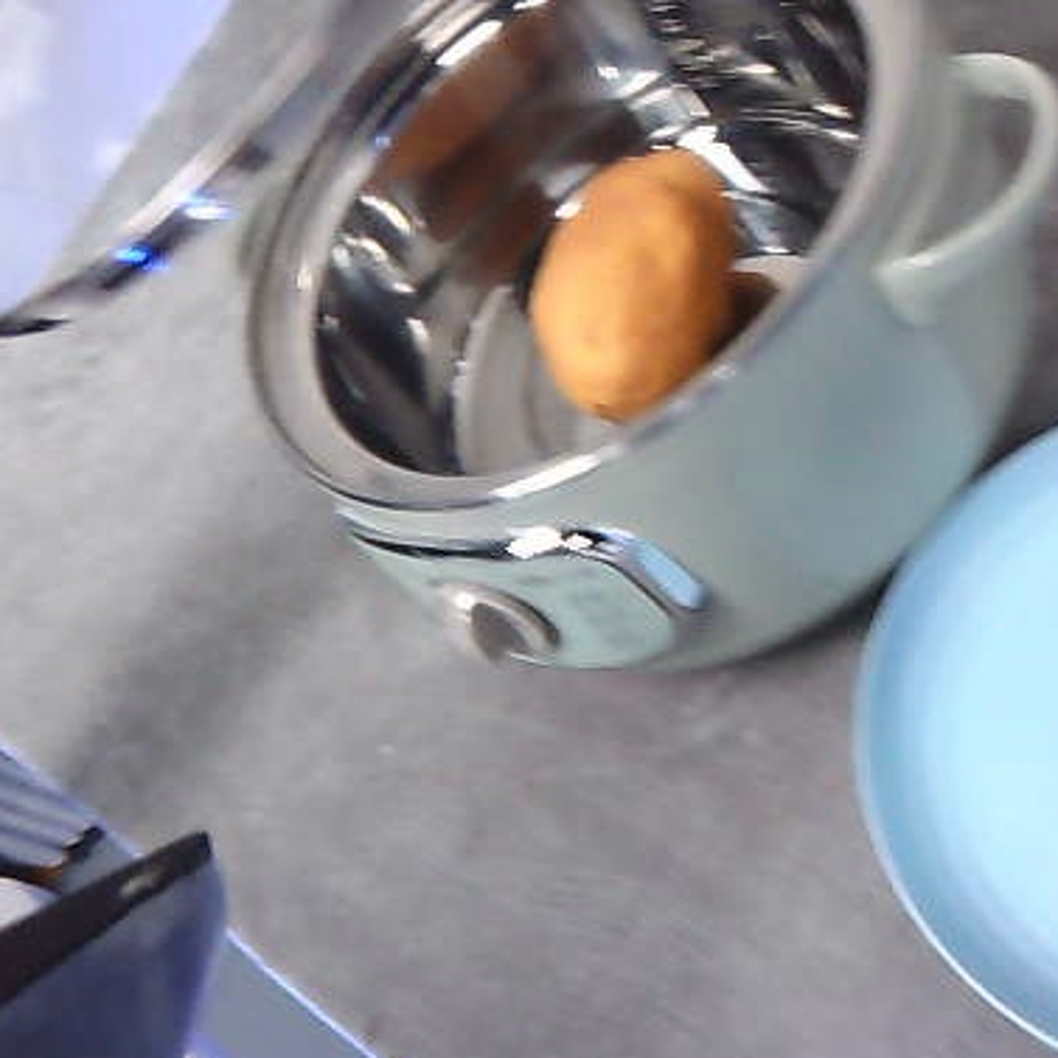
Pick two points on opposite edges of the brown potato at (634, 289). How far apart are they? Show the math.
Actual size ≈ 8.6 cm
Endpoints: (559, 388), (718, 181)
Size in the image = sqrt((718 - 559)^2 + (388 - 181)^2) = 261 px
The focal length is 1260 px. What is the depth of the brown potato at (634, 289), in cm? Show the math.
Distance from the camera = focal length * actual size / size in the image = 1260 * 8.6 / 261 = 41.5 cm
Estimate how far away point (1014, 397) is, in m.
0.44
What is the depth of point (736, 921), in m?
0.40
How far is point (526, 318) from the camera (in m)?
0.50
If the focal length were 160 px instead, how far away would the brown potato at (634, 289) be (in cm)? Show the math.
Distance from the camera = focal length * actual size / size in the image = 160 * 8.6 / 261 = 5.3 cm
